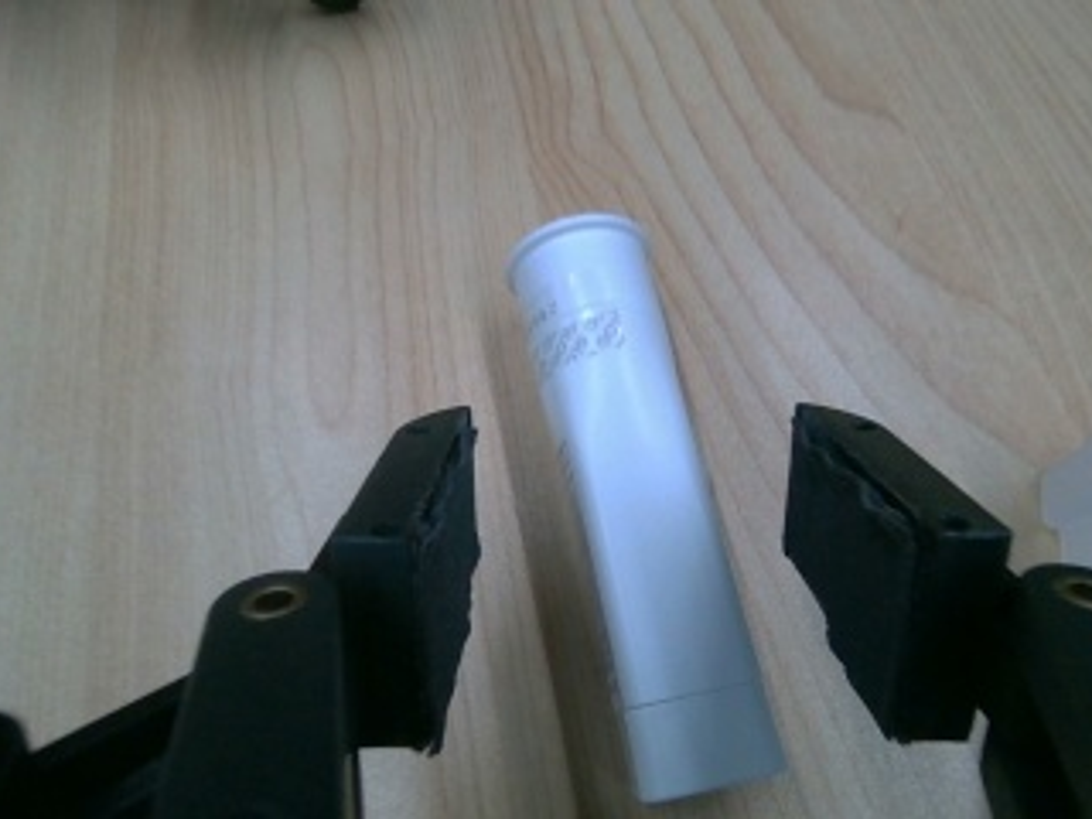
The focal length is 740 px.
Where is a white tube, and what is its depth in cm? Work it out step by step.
Position in the image: (639, 527)
Edges: (586, 518), (708, 488)
Apparent span = √((708 - 586)² + (518 - 488)²) = 126 px
True span ≈ 1.9 cm
Distance from the camera = focal length · true span / apparent span = 740 · 1.9 / 126 = 11.2 cm
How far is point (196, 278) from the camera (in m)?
0.150
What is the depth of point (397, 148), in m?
0.165
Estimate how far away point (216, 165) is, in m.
0.162
